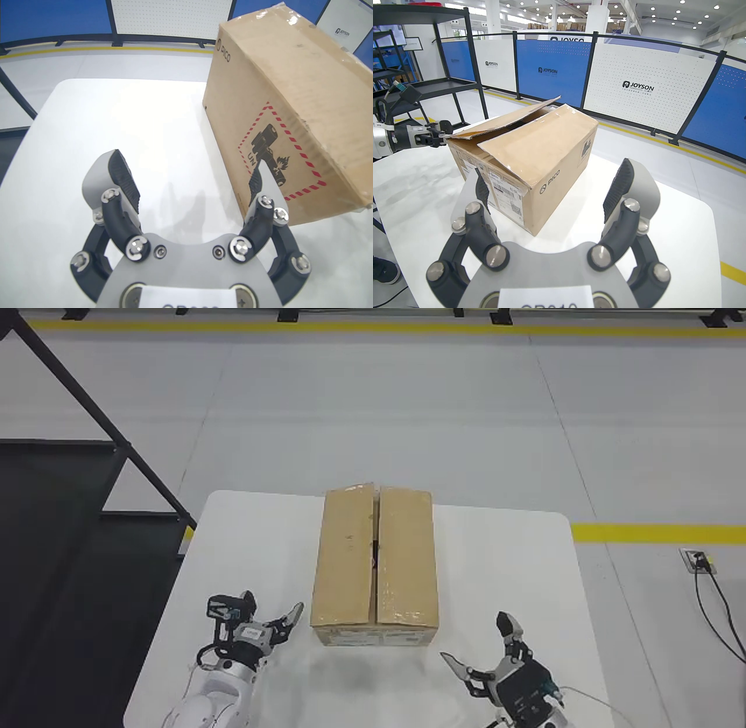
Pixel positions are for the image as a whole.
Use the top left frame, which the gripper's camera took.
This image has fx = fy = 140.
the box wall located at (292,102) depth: 122 mm
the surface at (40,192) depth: 199 mm
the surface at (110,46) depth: 1663 mm
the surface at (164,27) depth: 1723 mm
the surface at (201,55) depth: 1866 mm
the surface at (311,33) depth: 166 mm
